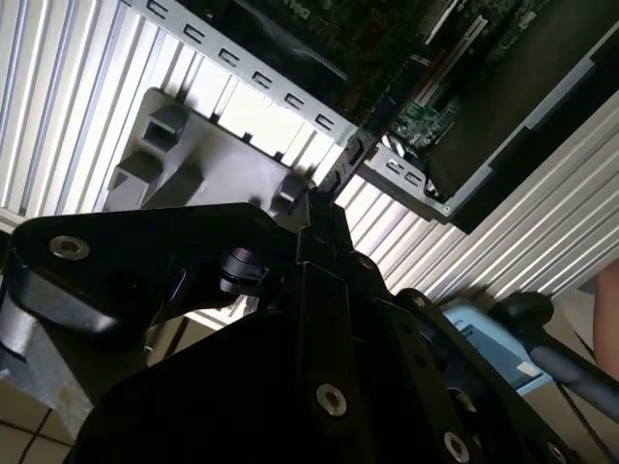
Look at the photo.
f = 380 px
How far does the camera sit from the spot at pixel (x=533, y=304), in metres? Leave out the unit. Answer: 0.498
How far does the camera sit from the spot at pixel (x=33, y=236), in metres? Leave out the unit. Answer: 0.068
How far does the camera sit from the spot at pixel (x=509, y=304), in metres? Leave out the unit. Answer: 0.505
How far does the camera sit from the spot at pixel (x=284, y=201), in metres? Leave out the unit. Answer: 0.421
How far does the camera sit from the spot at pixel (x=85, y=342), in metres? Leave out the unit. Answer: 0.065
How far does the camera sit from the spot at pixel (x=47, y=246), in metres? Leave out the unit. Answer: 0.067
